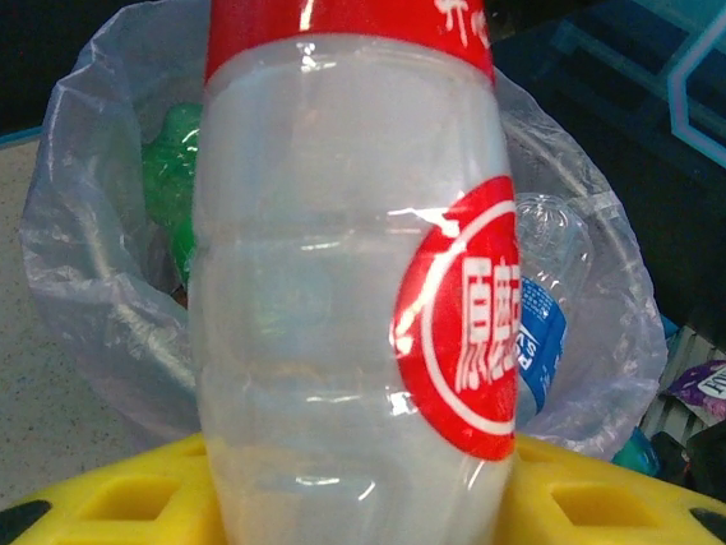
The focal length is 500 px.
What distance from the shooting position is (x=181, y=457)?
7.6 cm

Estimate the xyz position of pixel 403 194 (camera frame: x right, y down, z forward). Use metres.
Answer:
(0.005, -0.009, 0.059)

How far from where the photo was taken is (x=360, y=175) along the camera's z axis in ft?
0.192

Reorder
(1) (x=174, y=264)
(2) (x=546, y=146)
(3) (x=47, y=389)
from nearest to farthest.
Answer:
(1) (x=174, y=264)
(2) (x=546, y=146)
(3) (x=47, y=389)

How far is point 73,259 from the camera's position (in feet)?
0.478

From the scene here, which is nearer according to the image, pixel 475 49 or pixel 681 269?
pixel 475 49

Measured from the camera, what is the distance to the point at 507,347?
0.067 meters

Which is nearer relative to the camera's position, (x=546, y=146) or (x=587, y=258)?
(x=587, y=258)

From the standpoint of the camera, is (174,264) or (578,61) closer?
(174,264)

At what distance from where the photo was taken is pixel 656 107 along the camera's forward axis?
0.602 metres

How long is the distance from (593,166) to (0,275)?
491 millimetres

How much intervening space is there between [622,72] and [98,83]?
2.048 ft

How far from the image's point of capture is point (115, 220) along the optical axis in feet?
0.547

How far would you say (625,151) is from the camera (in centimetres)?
64.6

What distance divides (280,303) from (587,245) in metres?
0.236

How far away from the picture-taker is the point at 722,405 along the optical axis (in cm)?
54.8

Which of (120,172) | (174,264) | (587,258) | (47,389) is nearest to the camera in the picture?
(120,172)

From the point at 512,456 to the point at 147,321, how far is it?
0.110 metres

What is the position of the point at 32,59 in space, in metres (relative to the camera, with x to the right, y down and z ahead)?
(-0.362, -0.233, 0.535)

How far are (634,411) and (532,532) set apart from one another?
0.508 feet

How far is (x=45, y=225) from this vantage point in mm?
148

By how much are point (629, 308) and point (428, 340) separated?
0.688 feet

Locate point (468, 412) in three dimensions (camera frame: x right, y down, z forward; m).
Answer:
(0.013, 0.017, 0.061)
